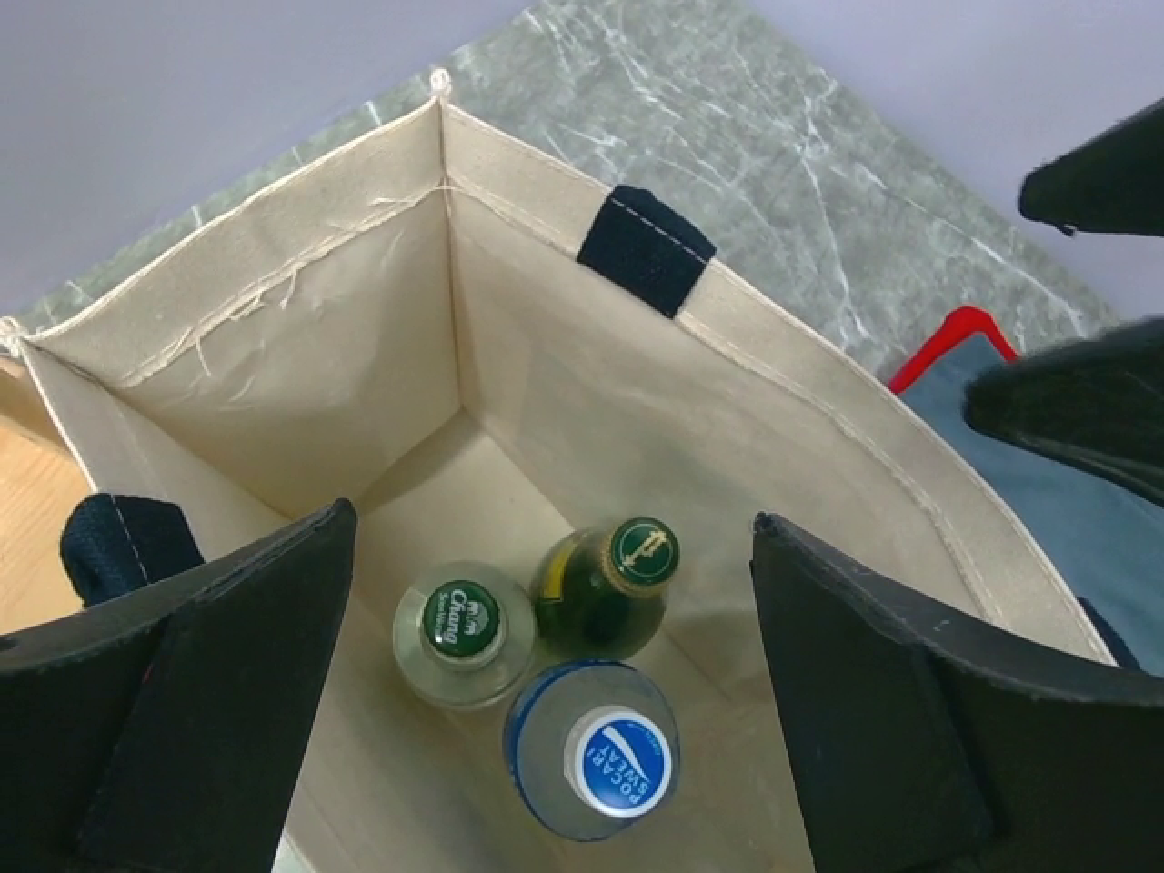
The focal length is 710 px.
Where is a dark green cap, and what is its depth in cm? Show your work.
Pixel: (462, 613)
Endpoints: (422, 619), (499, 619)
Apparent size = 499 - 422 = 77 px
Actual size ≈ 2.7 cm
Depth = focal length · actual size / apparent size = 710 · 2.7 / 77 = 24.9 cm
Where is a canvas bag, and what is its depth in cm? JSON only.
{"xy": [390, 335], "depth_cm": 28.0}
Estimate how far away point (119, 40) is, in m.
0.376
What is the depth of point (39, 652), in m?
0.073
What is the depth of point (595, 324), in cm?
24.3
